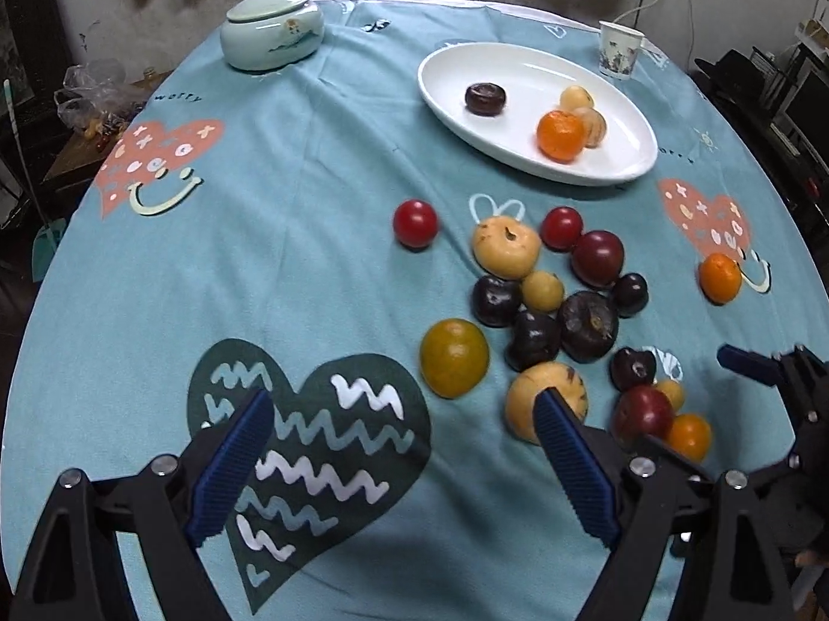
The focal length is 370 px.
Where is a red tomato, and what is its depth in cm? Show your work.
Location: (413, 221)
Edges: (415, 199), (415, 248)
Span in the image = 248 − 199 = 49 px
True span ≈ 3.2 cm
Distance = focal length × true span / span in the image = 370 × 3.2 / 49 = 24.2 cm
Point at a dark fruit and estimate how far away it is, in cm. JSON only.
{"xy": [587, 316], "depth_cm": 20.6}
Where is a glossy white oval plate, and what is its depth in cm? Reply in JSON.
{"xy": [534, 78], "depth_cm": 37.1}
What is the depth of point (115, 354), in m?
0.195
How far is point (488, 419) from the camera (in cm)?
19.2
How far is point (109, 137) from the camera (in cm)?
73.8
